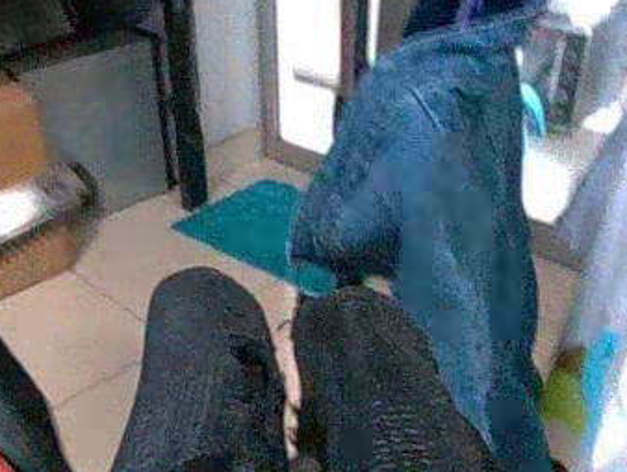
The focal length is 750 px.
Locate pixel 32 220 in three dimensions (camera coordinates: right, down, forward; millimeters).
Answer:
(-75, -4, 194)

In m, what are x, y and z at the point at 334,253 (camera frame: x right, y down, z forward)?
(0.012, 0.010, 0.426)

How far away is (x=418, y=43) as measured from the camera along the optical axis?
15.19 inches

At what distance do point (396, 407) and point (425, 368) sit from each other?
0.011 metres

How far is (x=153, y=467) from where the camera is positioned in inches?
2.48

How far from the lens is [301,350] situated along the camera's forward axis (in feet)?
0.284

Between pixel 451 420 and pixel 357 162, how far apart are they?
1.059ft

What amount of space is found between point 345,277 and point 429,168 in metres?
0.093

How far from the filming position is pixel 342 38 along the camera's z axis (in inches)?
22.98

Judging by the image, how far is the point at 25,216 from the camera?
0.635 feet

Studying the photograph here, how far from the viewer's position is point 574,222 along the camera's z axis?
0.585 meters

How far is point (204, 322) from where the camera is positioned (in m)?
0.082

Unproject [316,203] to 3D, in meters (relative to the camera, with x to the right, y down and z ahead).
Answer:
(0.001, -0.019, 0.433)

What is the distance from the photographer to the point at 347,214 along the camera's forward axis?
0.404 metres

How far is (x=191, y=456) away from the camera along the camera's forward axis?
6.3 centimetres
